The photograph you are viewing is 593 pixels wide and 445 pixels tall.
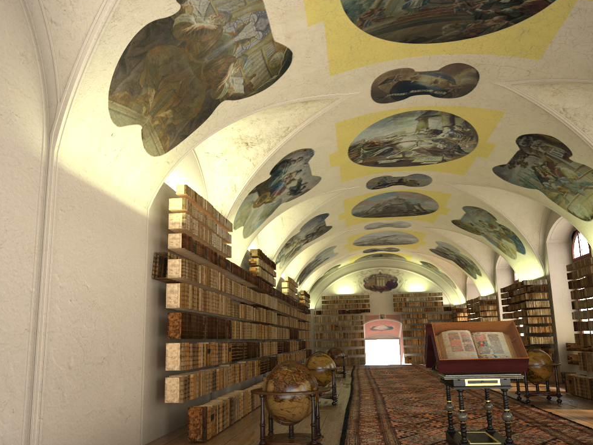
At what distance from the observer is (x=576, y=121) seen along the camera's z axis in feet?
41.9

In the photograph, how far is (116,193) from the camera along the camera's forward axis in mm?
8652

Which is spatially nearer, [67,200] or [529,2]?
[67,200]

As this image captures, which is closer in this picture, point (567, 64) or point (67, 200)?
point (67, 200)

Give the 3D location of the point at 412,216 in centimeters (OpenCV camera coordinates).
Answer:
(552, -30, 2558)

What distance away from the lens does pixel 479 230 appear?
24.2m

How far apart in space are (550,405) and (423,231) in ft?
51.1

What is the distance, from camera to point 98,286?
7.87 m

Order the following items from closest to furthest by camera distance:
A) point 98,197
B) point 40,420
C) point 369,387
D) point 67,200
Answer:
1. point 40,420
2. point 67,200
3. point 98,197
4. point 369,387

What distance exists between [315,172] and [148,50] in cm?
971

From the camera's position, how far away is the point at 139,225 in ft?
31.2

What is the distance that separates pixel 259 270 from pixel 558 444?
11145 millimetres

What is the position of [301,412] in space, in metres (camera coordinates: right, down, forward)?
(0.07, 2.92, 8.22)

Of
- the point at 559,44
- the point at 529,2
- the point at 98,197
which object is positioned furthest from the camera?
the point at 559,44

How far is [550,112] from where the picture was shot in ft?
41.8

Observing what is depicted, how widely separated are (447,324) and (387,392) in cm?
997

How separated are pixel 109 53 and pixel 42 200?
2092 mm

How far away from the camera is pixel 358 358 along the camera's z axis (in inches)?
1444

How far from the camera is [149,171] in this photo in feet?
31.4

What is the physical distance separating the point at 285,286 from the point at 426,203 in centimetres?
765

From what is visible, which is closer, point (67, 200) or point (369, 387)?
point (67, 200)

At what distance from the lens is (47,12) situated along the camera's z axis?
668 centimetres

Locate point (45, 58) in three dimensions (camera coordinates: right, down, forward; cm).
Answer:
(-318, -208, 688)
